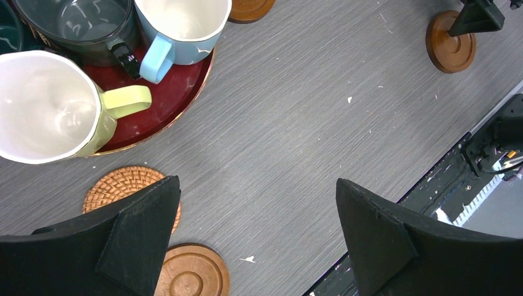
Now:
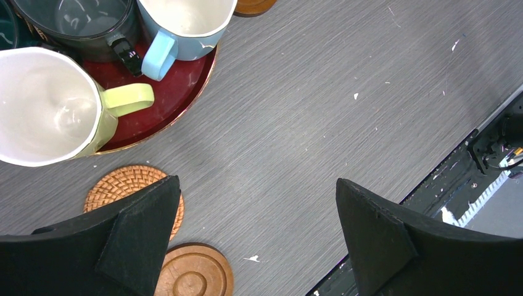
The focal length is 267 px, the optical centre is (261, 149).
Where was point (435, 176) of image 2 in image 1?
[429, 178]
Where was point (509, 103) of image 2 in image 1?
[501, 107]
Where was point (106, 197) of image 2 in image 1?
[104, 197]
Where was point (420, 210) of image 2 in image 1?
[417, 211]
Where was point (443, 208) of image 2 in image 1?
[437, 209]
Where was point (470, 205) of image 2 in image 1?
[465, 207]
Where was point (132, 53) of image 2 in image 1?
[131, 57]
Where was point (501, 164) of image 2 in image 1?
[494, 167]
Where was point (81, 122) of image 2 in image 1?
[81, 124]
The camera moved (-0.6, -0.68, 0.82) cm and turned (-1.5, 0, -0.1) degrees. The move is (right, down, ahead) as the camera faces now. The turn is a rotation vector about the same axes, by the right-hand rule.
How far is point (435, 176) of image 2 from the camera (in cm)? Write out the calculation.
Match in image 1: (429, 178)
Lens distortion: small
Without the rotation = (429, 178) rotated by (1.5, 0, 0.1) degrees = (429, 171)
Shift in x = 429 - 435 = -6 px, too small to triangulate
Depth ≈ 46.2 cm
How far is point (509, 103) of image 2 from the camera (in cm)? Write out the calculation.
Match in image 1: (501, 107)
Lens distortion: small
Without the rotation = (501, 107) rotated by (1.5, 0, 0.1) degrees = (502, 100)
Shift in x = 502 - 509 = -7 px, too small to triangulate
Depth ≈ 51.6 cm
